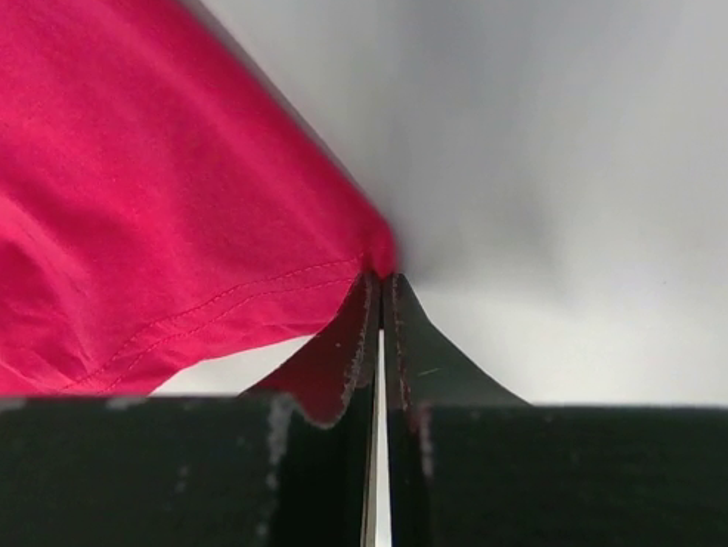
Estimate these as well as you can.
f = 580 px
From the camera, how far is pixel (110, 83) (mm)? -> 144 mm
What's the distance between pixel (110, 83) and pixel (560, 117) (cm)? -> 11.3 cm
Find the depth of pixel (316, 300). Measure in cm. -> 16.5 cm
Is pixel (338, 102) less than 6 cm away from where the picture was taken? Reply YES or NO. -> NO
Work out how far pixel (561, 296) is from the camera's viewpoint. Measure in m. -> 0.165 m
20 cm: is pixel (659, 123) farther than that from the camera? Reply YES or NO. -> NO
